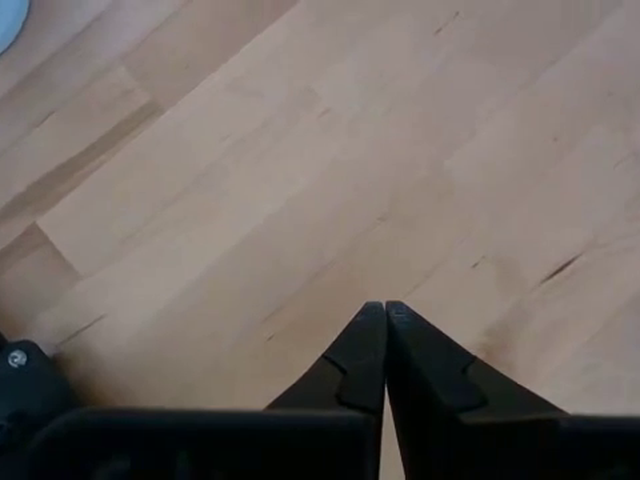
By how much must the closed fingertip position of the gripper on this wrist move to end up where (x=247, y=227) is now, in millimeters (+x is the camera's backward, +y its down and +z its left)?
(-152, -28, 56)

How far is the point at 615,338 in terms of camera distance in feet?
0.844

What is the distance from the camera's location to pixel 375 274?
25.9 cm

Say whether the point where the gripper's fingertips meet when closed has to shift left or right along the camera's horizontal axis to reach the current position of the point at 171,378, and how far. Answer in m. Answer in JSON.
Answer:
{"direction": "left", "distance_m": 0.099}

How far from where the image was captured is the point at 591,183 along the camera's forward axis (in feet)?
0.873

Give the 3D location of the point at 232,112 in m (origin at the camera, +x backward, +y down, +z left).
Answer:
(-0.268, -0.078, 0.054)

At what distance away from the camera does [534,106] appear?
0.888 feet

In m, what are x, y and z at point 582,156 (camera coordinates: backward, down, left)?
(-0.268, -0.053, -0.166)

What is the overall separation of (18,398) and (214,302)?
109 mm

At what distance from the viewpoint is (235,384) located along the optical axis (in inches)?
9.90

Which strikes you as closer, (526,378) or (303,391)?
(303,391)

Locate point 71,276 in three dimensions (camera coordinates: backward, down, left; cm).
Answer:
(-25.5, 2.2, 14.6)

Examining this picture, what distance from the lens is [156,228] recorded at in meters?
0.260

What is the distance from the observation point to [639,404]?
0.254 meters

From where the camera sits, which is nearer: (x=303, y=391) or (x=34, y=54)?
(x=303, y=391)

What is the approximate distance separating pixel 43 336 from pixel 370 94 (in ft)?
0.796

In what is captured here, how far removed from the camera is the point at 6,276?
254 millimetres

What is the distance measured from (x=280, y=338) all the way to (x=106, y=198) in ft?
0.440

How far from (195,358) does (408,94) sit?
206 mm

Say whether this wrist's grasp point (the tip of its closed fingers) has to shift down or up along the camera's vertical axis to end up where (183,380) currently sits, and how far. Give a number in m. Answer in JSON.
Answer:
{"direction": "down", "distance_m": 0.062}

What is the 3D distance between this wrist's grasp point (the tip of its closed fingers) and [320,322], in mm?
150

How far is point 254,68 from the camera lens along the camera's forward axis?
271mm

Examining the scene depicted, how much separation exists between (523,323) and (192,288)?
20.0 cm

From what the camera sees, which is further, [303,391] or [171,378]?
[171,378]

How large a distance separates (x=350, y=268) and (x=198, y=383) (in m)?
0.111
